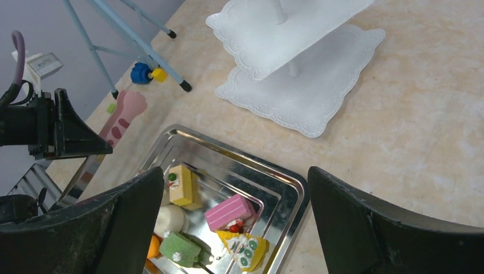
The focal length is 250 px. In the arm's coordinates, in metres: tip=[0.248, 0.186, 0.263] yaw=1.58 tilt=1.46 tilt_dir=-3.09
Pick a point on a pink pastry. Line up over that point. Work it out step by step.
Pink pastry: pixel (234, 208)
Going straight down, the gripper lands at: (303, 245)
Error right in the picture ≈ -0.093 m
Error up in the picture ≈ 0.055 m
Picture right, in the arm's axes = (cos(yaw), sin(yaw)) = (cos(1.58), sin(1.58)) = (-0.009, 1.000)
Picture up, in the arm's axes = (-sin(yaw), cos(yaw)) = (-1.000, -0.009)
Move = error right × picture right + error up × picture up = -0.093 × (-0.009, 1.000) + 0.055 × (-1.000, -0.009) = (-0.054, -0.093) m
Goal = tip + move = (0.248, 0.186) + (-0.054, -0.093) = (0.194, 0.093) m
Distance to move = √((-0.054)² + (-0.093)²) = 0.108 m
Already lined up (within 0.02 m)? 0.108 ≥ 0.02, so no
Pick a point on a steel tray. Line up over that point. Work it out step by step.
Steel tray: pixel (232, 172)
Going straight down, the gripper lands at: (303, 245)
Error right in the picture ≈ -0.108 m
Error up in the picture ≈ 0.128 m
Picture right, in the arm's axes = (cos(yaw), sin(yaw)) = (cos(1.58), sin(1.58)) = (-0.009, 1.000)
Picture up, in the arm's axes = (-sin(yaw), cos(yaw)) = (-1.000, -0.009)
Move = error right × picture right + error up × picture up = -0.108 × (-0.009, 1.000) + 0.128 × (-1.000, -0.009) = (-0.127, -0.109) m
Goal = tip + move = (0.248, 0.186) + (-0.127, -0.109) = (0.121, 0.077) m
Distance to move = √((-0.127)² + (-0.109)²) = 0.167 m
Already lined up (within 0.02 m)? 0.167 ≥ 0.02, so no
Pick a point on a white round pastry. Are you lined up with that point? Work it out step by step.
White round pastry: pixel (170, 219)
Going straight down, the gripper lands at: (303, 245)
Error right in the picture ≈ -0.209 m
Error up in the picture ≈ 0.050 m
Picture right, in the arm's axes = (cos(yaw), sin(yaw)) = (cos(1.58), sin(1.58)) = (-0.009, 1.000)
Picture up, in the arm's axes = (-sin(yaw), cos(yaw)) = (-1.000, -0.009)
Move = error right × picture right + error up × picture up = -0.209 × (-0.009, 1.000) + 0.050 × (-1.000, -0.009) = (-0.048, -0.209) m
Goal = tip + move = (0.248, 0.186) + (-0.048, -0.209) = (0.200, -0.023) m
Distance to move = √((-0.048)² + (-0.209)²) = 0.214 m
Lined up (within 0.02 m)? 0.214 ≥ 0.02, so no
